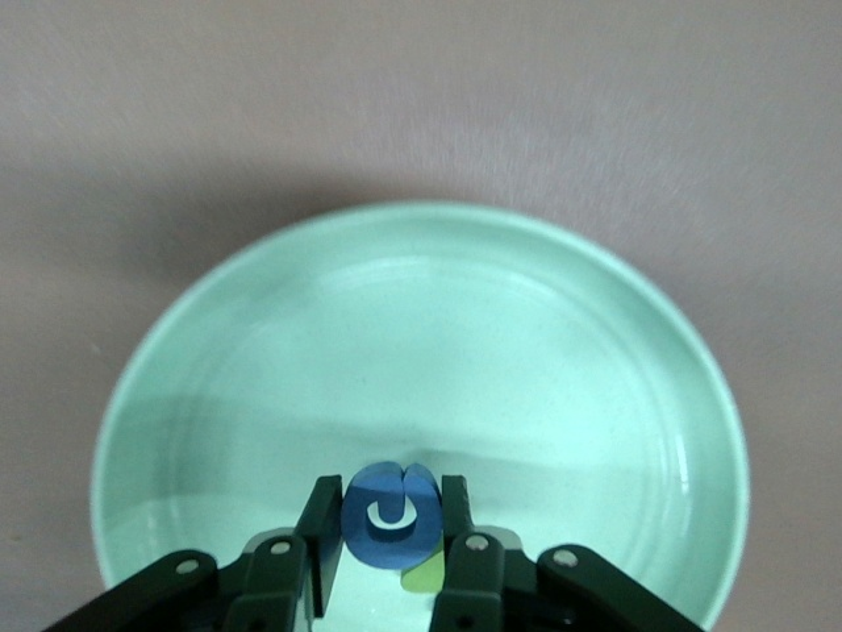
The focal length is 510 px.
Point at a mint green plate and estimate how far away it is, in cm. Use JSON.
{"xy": [457, 339], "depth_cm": 16.2}
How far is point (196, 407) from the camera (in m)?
0.161
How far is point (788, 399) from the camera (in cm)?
17.3
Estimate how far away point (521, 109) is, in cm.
15.3
